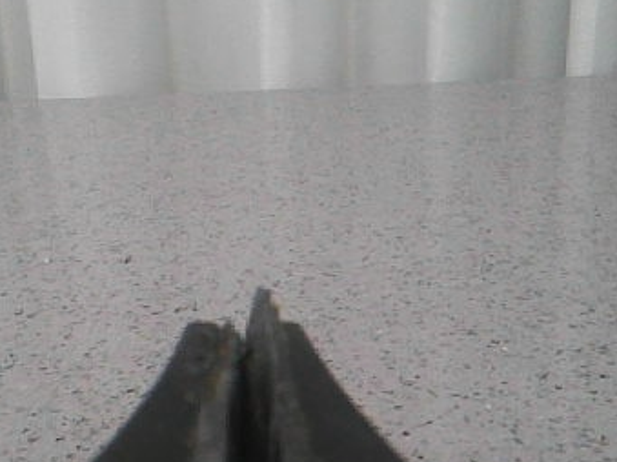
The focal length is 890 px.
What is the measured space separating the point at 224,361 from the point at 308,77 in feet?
2.040

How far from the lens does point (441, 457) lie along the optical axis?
27.1 centimetres

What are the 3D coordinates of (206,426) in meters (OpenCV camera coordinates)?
(-0.010, 0.020, 0.090)

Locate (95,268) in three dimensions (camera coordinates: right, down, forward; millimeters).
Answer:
(-97, 17, 401)

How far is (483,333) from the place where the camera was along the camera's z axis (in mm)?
338

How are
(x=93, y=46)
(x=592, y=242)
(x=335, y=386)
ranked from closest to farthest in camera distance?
(x=335, y=386)
(x=592, y=242)
(x=93, y=46)

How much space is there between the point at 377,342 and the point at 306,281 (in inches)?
2.34

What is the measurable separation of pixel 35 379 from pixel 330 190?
0.711 ft

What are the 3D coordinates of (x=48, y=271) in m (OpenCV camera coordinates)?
(-0.118, 0.019, 0.400)

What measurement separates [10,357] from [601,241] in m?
0.261

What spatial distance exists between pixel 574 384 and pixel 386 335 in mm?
68

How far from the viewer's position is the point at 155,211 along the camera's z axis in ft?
1.532

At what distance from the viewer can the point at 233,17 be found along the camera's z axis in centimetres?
69.6

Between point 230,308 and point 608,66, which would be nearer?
point 230,308

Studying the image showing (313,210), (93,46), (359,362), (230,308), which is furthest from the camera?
(93,46)

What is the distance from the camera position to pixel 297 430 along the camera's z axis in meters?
0.089

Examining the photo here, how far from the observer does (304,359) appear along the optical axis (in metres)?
0.107

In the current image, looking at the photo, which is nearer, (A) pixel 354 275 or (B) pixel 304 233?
(A) pixel 354 275

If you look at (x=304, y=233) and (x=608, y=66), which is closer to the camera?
(x=304, y=233)

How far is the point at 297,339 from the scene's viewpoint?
11.3cm

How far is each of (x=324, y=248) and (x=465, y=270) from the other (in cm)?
6.5

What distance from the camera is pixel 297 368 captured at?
0.342 feet

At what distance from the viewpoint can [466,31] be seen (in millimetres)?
702
